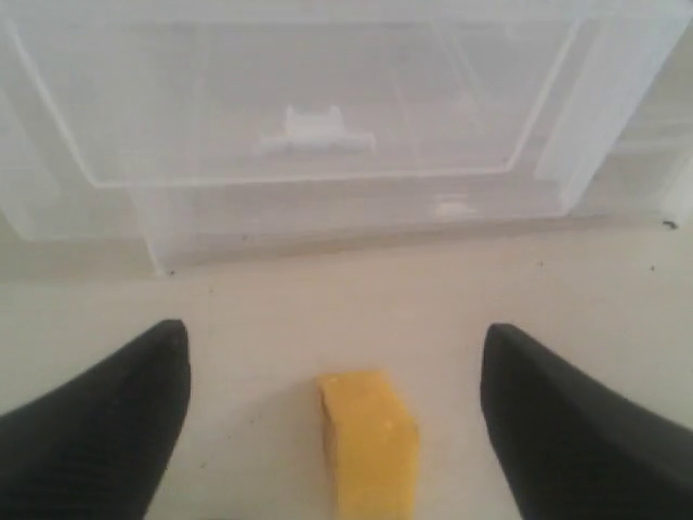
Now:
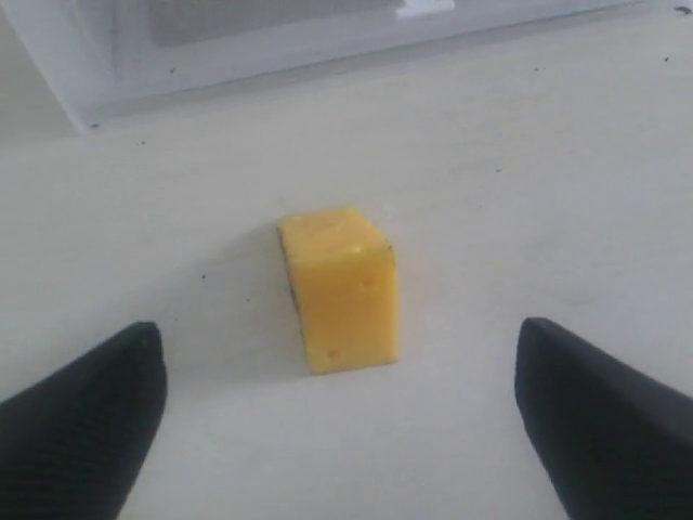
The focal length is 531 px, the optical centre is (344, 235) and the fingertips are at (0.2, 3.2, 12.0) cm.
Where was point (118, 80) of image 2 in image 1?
[198, 238]
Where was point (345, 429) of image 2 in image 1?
out of view
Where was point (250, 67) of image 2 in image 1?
[304, 236]
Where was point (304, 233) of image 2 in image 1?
[342, 398]
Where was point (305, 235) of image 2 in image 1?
[344, 401]
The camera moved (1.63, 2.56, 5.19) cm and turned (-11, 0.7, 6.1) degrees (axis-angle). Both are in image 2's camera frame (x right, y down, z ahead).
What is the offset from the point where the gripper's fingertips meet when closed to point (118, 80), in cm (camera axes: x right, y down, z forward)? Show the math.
Match in image 1: (198, 238)
Lens distortion: small
Corrected for the turn = (198, 238) rotated by (11, -0.7, -6.1) degrees = (184, 151)
Shift in y = 151 - 80 = 71 px
Pixels from centre = 151 - 235 = -84 px
Depth = (focal length * move down - pixels from centre * move ahead) / shift = (531 * 2.56 - (-84) * 5.19) / 71 = (1359.36 - (-435.96)) / 71 = 1795.32 / 71 = 25.3 cm
Right of the camera: about -10.7 cm
Down from the camera: about -7.3 cm
From the fingertips = (right, down, depth) - fingertips = (-10.7, -7.3, 25.3) - (0.2, 3.2, 12.0) = (-10.9, -10.5, 13.3) cm
If I closed now, would that point be between the fingertips? no
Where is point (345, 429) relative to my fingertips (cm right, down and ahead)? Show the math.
Match in image 1: out of view, so can't triangulate
Depth by eye: about 17.6 cm
Right of the camera = (x - centre x) * depth / focal length = (345 - 344) * 17.6 / 531 = 0.0 cm
Down from the camera = (y - centre y) * depth / focal length = (429 - 235) * 17.6 / 531 = 6.4 cm
From the fingertips = (right, down, depth) - fingertips = (0.0, 6.4, 17.6) - (0.2, 3.2, 12.0) = (-0.2, 3.2, 5.6) cm
If I closed now, would that point be between the fingertips? no
